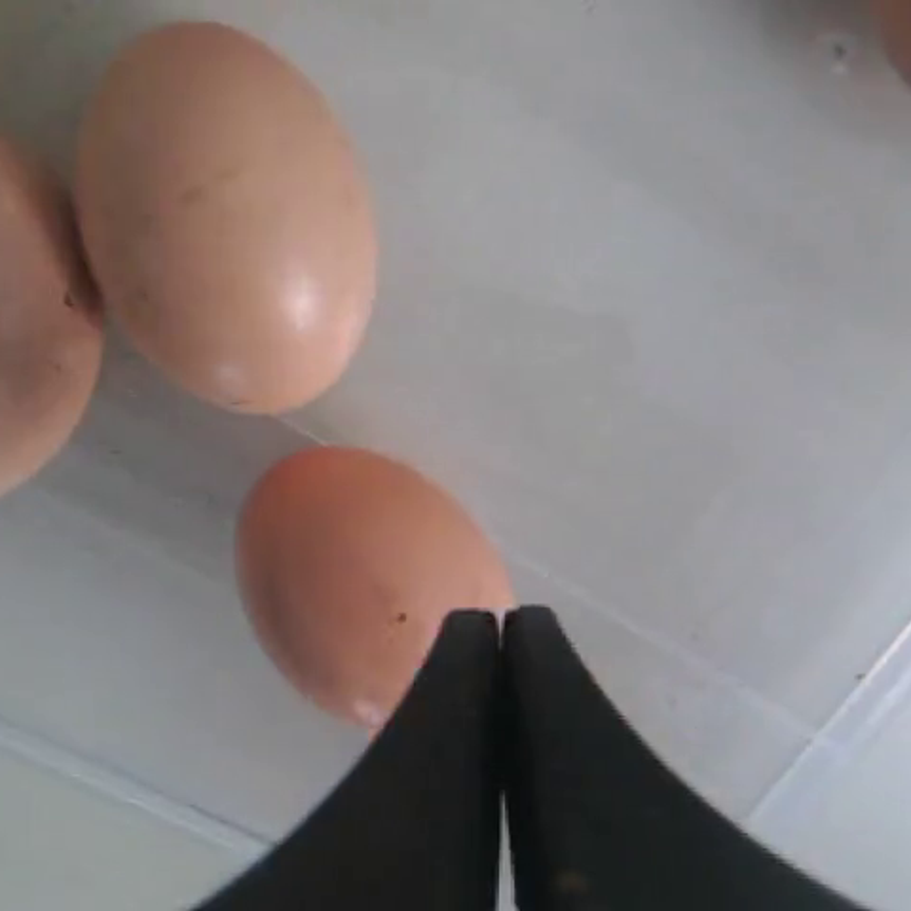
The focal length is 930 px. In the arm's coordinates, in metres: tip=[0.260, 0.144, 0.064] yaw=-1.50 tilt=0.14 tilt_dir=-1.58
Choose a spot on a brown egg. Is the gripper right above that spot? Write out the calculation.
Brown egg: at (226, 207)
Spot straight below the gripper: (454, 507)
Error right in the picture ≈ -0.033 m
Error up in the picture ≈ 0.054 m
Picture right, in the arm's axes = (cos(yaw), sin(yaw)) = (cos(-1.50), sin(-1.50)) = (0.071, -0.997)
Picture up, in the arm's axes = (-sin(yaw), cos(yaw)) = (0.997, 0.071)
Move = error right × picture right + error up × picture up = -0.033 × (0.071, -0.997) + 0.054 × (0.997, 0.071) = (0.051, 0.037) m
New position = tip + move = (0.260, 0.144) + (0.051, 0.037) = (0.311, 0.181) m
Length of the move = √(0.051² + 0.037²) = 0.063 m
Lined up (within 0.02 m)? 0.063 ≥ 0.02, so no
